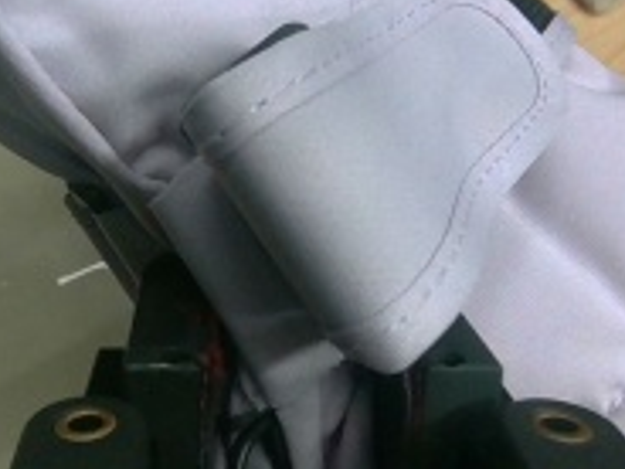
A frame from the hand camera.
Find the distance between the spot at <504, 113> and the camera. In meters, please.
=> About 0.096 m.
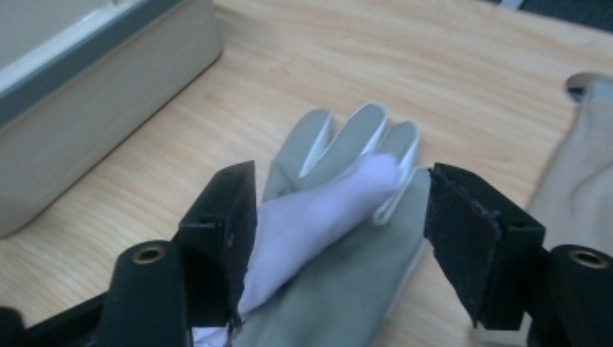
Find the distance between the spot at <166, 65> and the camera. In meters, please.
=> About 0.284 m.
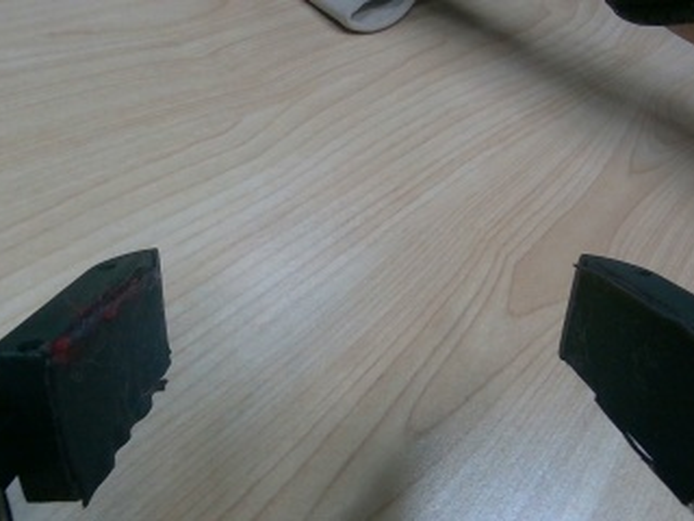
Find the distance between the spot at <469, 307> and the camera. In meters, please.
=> About 0.160 m.
